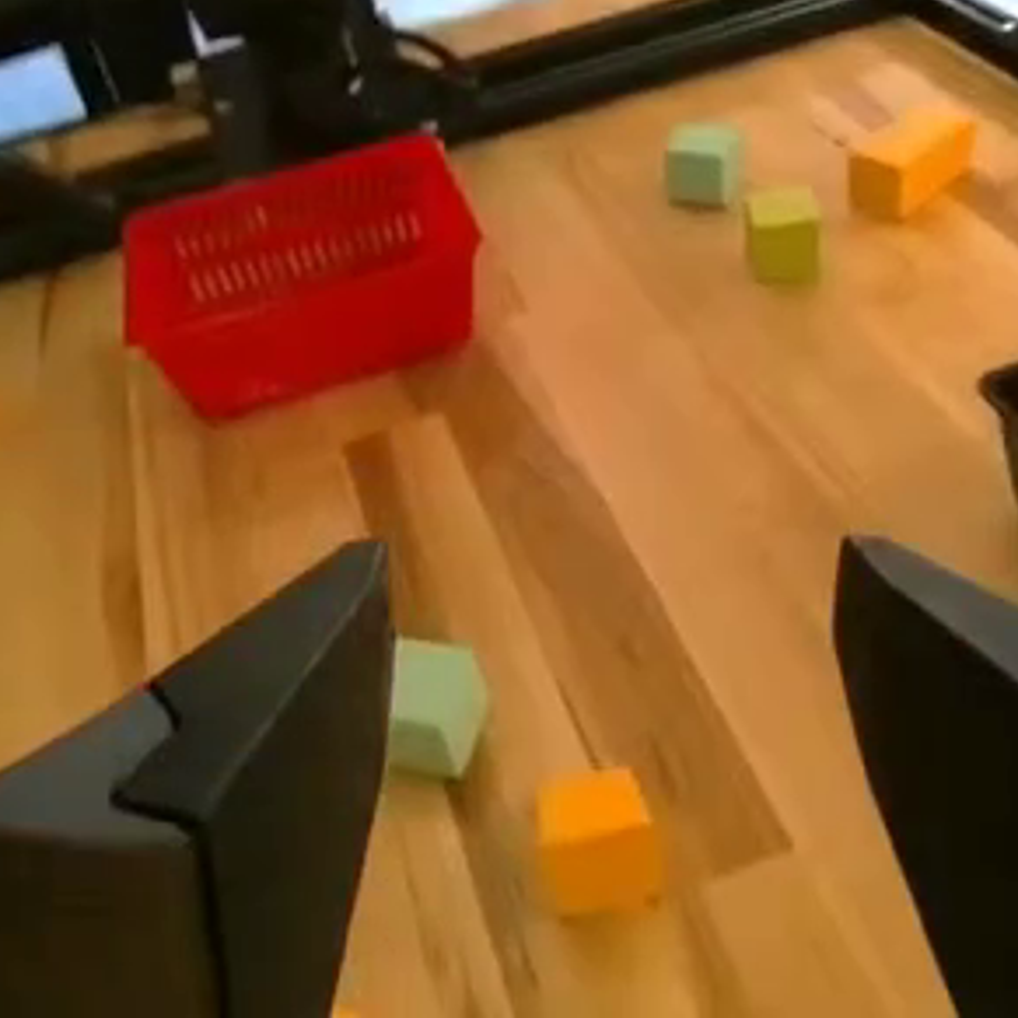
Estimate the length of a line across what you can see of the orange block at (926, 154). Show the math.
True size ≈ 7.0 cm
Edge pixels: (852, 196), (974, 128)
Apparent size = sqrt((974 - 852)^2 + (196 - 128)^2) = 140 px
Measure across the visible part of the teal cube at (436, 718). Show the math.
True size ≈ 3.9 cm
Edge pixels: (433, 774), (442, 644)
Apparent size = sqrt((442 - 433)^2 + (774 - 644)^2) = 130 px
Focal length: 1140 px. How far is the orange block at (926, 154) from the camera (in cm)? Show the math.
Depth = focal length * true size / apparent size = 1140 * 7.0 / 140 = 57.0 cm
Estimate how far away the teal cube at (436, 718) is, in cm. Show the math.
Depth = focal length * true size / apparent size = 1140 * 3.9 / 130 = 34.2 cm
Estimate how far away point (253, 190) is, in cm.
55.2
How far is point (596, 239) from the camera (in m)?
0.564
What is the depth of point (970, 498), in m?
0.404
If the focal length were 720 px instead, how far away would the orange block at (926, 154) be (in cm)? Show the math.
Depth = focal length * true size / apparent size = 720 * 7.0 / 140 = 36.0 cm
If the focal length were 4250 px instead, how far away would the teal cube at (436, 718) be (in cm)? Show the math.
Depth = focal length * true size / apparent size = 4250 * 3.9 / 130 = 127.5 cm
